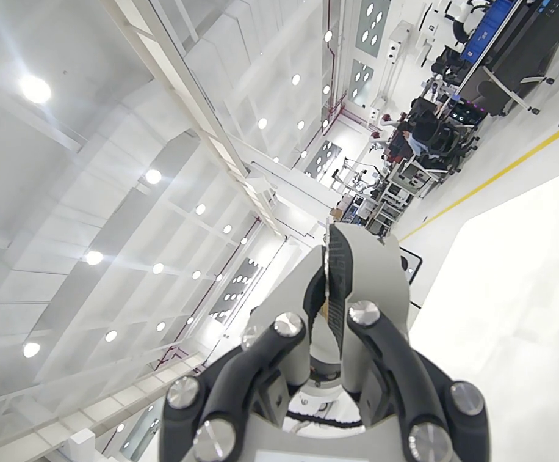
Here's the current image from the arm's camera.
Prompt: which is nearer, pixel (171, 371) or pixel (503, 58)
Response: pixel (503, 58)

Prompt: how far away is pixel (469, 272) from the camera in this shot
Use feet.
Response: 1.4

Prompt: Looking at this photo, what's the depth of pixel (236, 267) (feet)?
Response: 21.9

Prompt: camera to pixel (496, 401) distance pls
Use feet.
Response: 0.8

